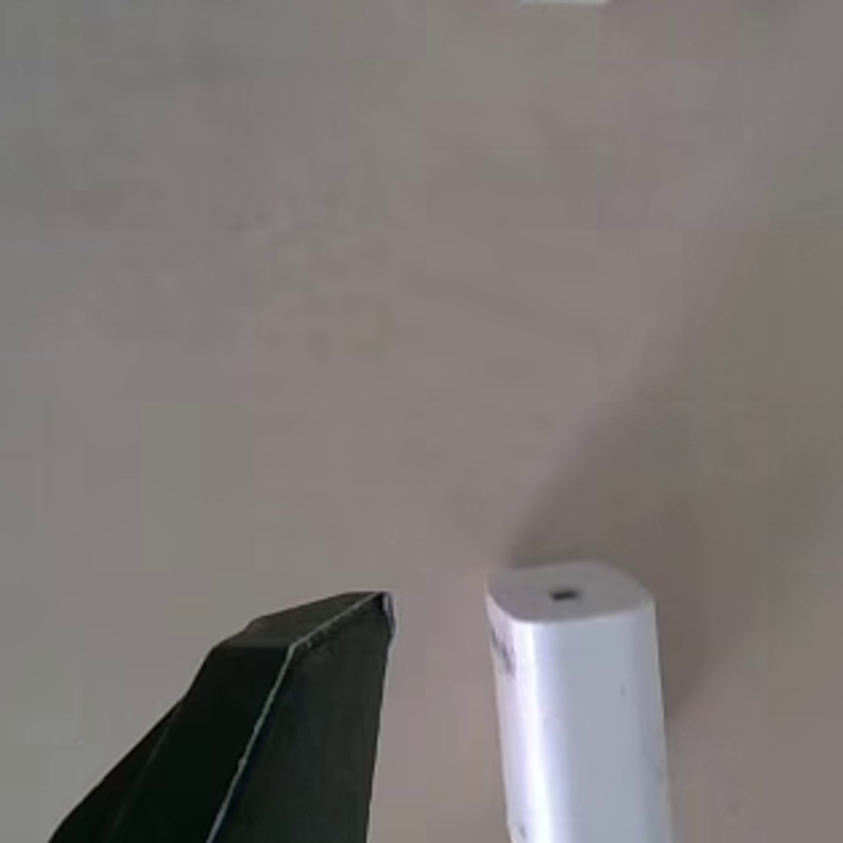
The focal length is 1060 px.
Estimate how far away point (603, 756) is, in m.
0.159
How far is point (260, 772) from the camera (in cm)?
6.7
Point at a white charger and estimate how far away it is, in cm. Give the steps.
Pixel: (571, 624)
Edge pixels: (505, 762), (664, 747)
Apparent span = √((664 - 505)² + (762 - 747)²) = 160 px
Real span ≈ 2.5 cm
Depth = focal length × real span / apparent span = 1060 × 2.5 / 160 = 16.6 cm
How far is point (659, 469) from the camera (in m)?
0.186
